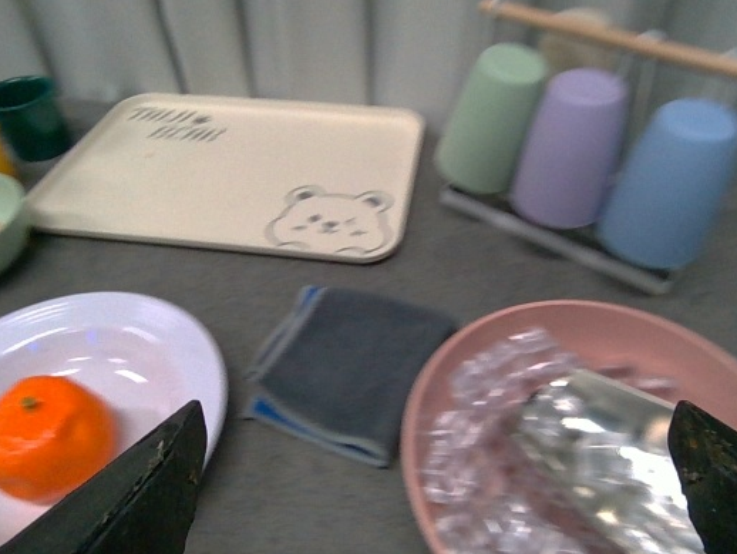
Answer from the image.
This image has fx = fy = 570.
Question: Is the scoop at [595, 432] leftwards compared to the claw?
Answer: no

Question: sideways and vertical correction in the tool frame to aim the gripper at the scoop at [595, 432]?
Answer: Aligning the claw with the scoop at [595, 432] in gripper coordinates takes 4.1 inches right and 5.6 inches down.

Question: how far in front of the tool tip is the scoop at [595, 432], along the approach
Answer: The scoop at [595, 432] lies ahead of the gripper tips, along the gripper axis, by 5.6 inches.

